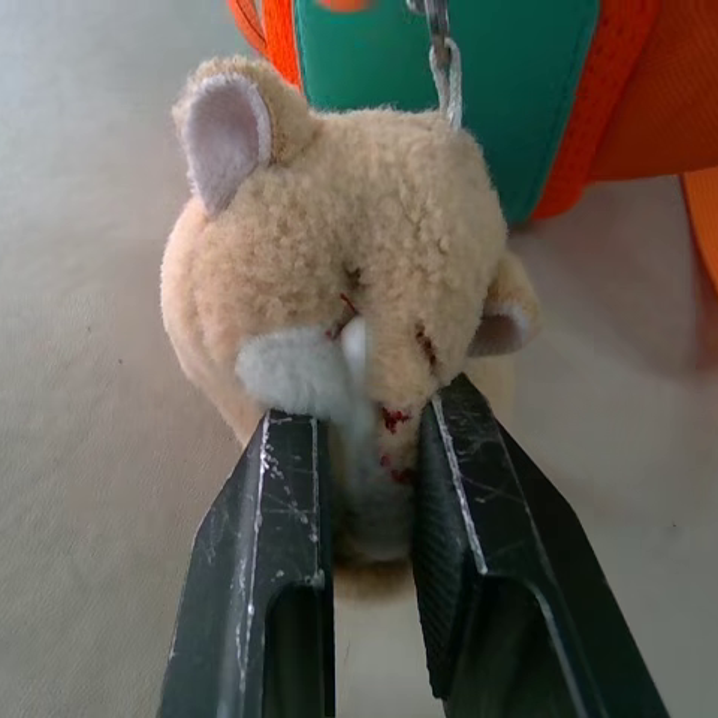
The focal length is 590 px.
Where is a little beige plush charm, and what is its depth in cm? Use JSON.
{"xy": [344, 286], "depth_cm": 7.5}
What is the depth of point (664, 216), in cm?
16.2
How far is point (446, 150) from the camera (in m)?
0.076
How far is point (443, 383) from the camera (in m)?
0.077
